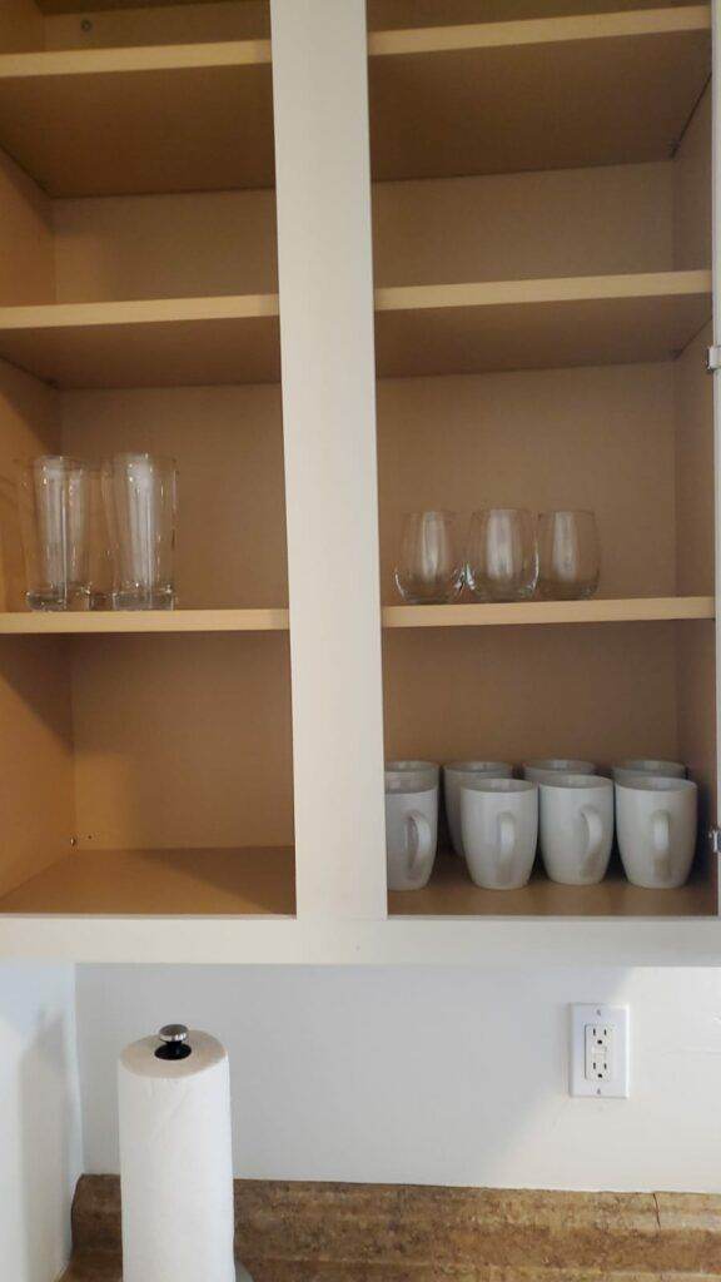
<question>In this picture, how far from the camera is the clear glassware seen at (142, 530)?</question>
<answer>140.1 centimetres</answer>
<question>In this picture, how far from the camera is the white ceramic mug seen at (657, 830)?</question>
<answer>134.6 centimetres</answer>
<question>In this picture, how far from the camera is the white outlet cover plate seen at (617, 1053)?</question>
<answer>155.4 centimetres</answer>
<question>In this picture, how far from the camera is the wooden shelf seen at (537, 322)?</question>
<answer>135.8 centimetres</answer>
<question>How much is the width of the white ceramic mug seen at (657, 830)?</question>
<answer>7.5 centimetres</answer>
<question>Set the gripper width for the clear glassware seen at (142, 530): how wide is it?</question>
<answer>6.7 centimetres</answer>
